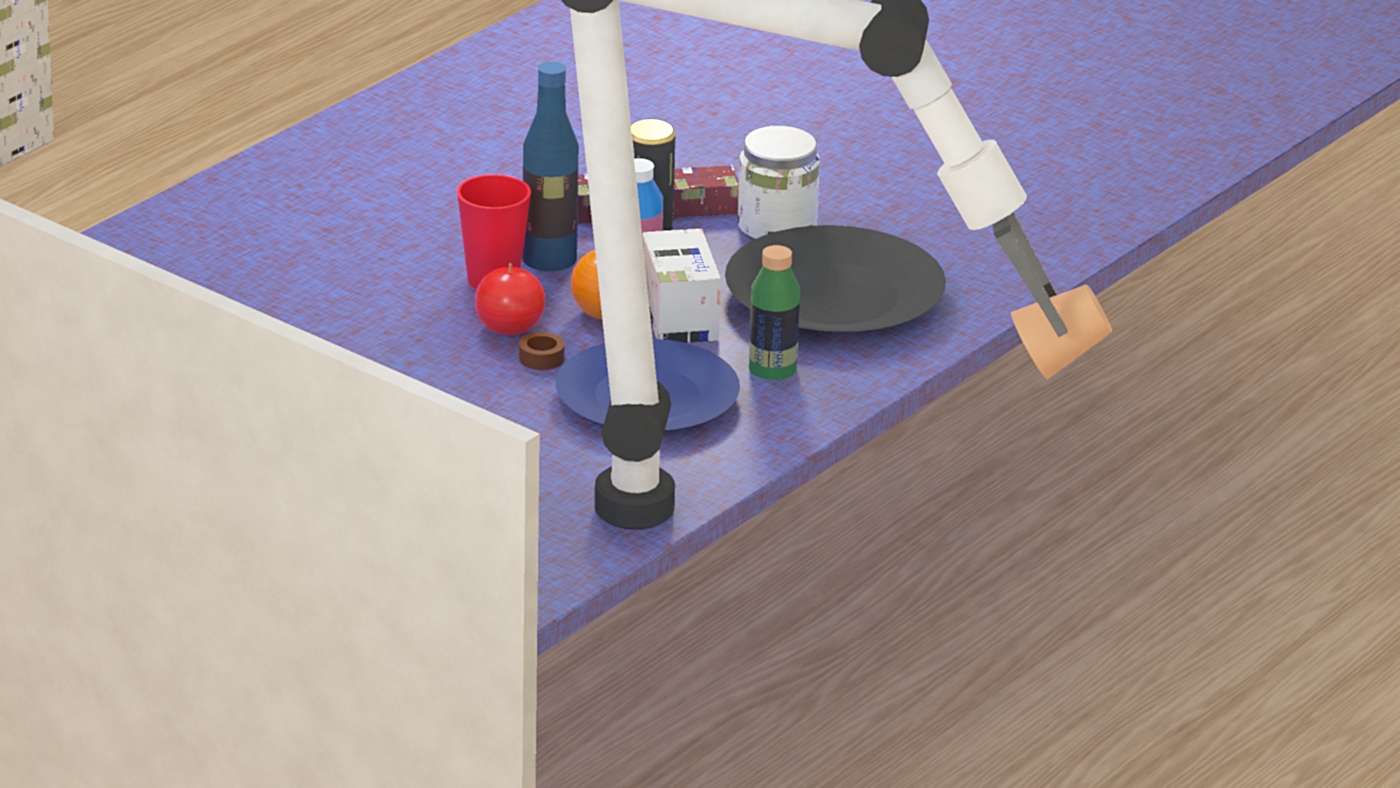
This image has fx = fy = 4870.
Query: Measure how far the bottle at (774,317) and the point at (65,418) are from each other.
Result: The straight-line distance between the bottle at (774,317) and the point at (65,418) is 0.74 meters.
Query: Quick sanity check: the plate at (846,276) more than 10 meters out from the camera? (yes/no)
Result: No
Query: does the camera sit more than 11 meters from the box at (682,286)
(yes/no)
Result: No
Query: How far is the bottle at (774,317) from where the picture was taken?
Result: Measured from the camera, the bottle at (774,317) is 5.04 meters away.
